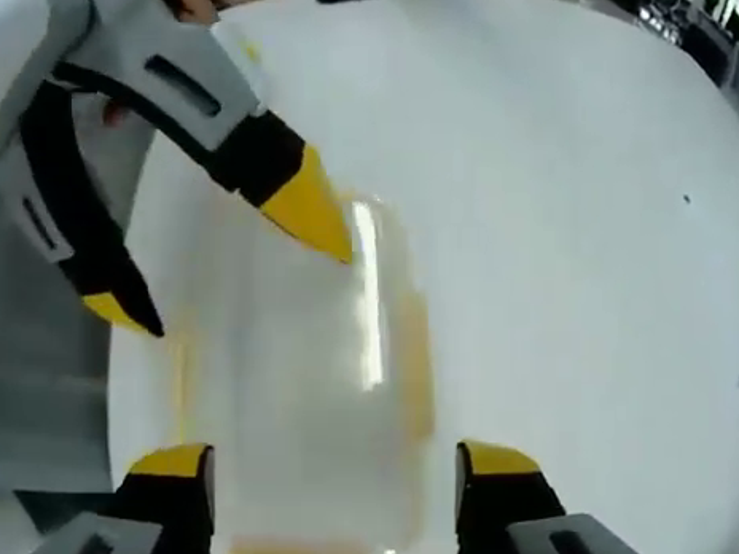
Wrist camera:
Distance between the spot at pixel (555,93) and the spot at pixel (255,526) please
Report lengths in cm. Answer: Approximately 48.2 centimeters
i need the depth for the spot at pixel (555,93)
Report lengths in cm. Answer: Approximately 29.7 centimeters
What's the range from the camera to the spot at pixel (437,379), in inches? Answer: Approximately 7.9 inches
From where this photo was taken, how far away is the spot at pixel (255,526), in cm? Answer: Approximately 16.5 centimeters
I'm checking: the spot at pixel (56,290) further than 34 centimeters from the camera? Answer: No
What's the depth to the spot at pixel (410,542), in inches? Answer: Approximately 6.4 inches
